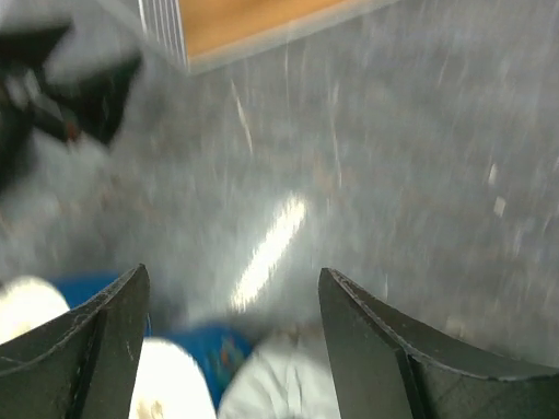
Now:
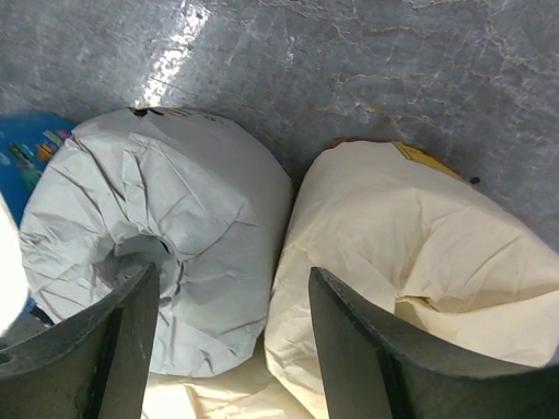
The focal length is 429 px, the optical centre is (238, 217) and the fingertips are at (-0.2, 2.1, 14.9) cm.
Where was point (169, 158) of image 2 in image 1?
[315, 369]
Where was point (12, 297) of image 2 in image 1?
out of view
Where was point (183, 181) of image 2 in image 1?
[323, 384]
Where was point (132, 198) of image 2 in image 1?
[292, 395]
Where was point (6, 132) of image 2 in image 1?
[202, 340]
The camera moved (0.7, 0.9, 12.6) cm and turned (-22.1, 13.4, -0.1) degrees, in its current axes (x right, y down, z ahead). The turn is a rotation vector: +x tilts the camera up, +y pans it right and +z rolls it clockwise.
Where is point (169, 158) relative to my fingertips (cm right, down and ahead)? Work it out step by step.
Same point in image 1: (315, 369)
Lens distortion: small
Corrected for the turn = (315, 369) rotated by (22.1, -13.4, 0.1) degrees = (211, 196)
Disparity in x = 211 − 169 = 42 px
Pixels from centre = 211 − 238 = -27 px
Depth = (focal length × move right − pixels from centre × move ahead) / disparity = (429 × 0.7 − (-27) × 12.6) / 42 = (300.3 − (-340.2)) / 42 = 640.5 / 42 = 15.2 cm
Right of the camera = (x − centre x) × depth / focal length = (169 − 238) × 15.2 / 429 = -2.4 cm
Down from the camera = (y − centre y) × depth / focal length = (158 − 217) × 15.2 / 429 = -2.1 cm
From the fingertips = (right, down, depth) − fingertips = (-2.4, -2.1, 15.2) − (-0.2, 2.1, 14.9) = (-2.2, -4.2, 0.3) cm
If I closed now, would that point be between the fingertips? no
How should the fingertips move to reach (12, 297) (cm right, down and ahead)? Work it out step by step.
Same point in image 1: out of view, so can't triangulate
Estimated depth ≈ 19.3 cm
Right of the camera = (x − centre x) × depth / focal length = (12 − 238) × 19.3 / 429 = -10.2 cm
Down from the camera = (y − centre y) × depth / focal length = (297 − 217) × 19.3 / 429 = 3.6 cm
From the fingertips = (right, down, depth) − fingertips = (-10.2, 3.6, 19.3) − (-0.2, 2.1, 14.9) = (-10.0, 1.5, 4.4) cm
If I closed now, would that point be between the fingertips? no
